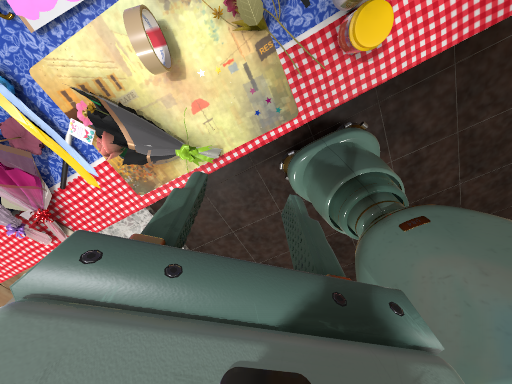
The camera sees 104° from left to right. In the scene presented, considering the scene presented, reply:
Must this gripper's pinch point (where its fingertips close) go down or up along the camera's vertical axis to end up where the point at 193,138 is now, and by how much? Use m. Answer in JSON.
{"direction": "up", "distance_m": 0.117}

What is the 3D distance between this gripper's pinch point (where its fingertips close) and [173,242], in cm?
7.9

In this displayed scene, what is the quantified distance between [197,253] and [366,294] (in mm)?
57

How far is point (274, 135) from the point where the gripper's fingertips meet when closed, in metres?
0.312

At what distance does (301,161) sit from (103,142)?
80.9 cm

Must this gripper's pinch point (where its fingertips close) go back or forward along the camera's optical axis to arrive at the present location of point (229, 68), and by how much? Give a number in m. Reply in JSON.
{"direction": "forward", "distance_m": 0.220}

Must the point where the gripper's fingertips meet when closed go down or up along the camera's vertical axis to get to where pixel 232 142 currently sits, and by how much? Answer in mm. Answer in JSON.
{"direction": "up", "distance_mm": 110}

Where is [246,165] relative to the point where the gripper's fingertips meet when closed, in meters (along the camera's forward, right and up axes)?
(1.117, -0.053, 0.169)

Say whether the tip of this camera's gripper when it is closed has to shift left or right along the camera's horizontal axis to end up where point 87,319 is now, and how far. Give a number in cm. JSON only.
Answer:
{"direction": "left", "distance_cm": 2.6}

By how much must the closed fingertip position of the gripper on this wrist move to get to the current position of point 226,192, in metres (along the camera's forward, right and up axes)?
(1.205, -0.192, -0.001)

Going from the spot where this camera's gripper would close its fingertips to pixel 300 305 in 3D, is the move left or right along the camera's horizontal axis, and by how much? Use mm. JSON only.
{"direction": "right", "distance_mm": 19}

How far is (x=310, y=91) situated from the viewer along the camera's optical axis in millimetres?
396

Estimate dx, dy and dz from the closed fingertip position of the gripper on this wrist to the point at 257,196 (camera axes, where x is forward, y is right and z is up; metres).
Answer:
(1.225, 0.017, -0.028)

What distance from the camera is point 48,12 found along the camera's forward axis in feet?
1.055

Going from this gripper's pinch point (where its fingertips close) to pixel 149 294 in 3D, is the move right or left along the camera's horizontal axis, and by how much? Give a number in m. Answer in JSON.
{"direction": "left", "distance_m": 0.018}

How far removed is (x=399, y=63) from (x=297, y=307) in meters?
0.494

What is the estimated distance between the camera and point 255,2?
0.987 ft

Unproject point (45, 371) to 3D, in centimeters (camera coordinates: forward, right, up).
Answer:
(3.2, -3.4, -2.9)

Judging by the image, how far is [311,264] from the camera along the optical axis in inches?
3.77

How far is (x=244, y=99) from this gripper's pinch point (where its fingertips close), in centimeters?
30.8
